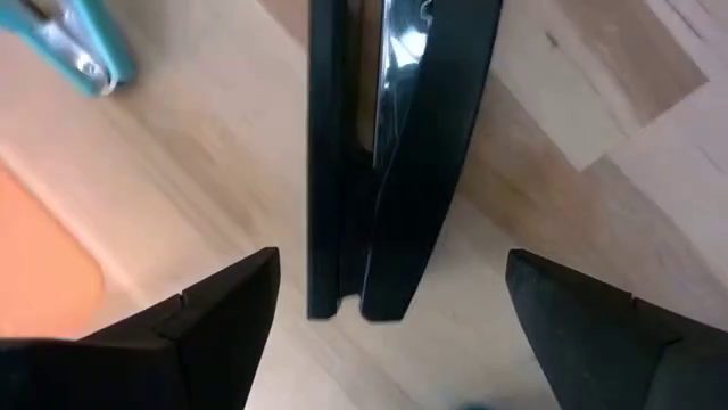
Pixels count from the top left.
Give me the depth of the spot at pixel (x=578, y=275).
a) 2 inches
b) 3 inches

b

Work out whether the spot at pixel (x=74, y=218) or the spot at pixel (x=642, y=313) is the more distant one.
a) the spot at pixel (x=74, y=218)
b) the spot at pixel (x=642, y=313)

a

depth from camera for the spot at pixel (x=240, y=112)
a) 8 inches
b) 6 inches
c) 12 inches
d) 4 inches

b

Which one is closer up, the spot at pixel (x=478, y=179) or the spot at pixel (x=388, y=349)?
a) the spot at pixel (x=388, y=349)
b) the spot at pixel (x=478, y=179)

b

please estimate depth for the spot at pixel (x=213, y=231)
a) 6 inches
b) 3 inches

a

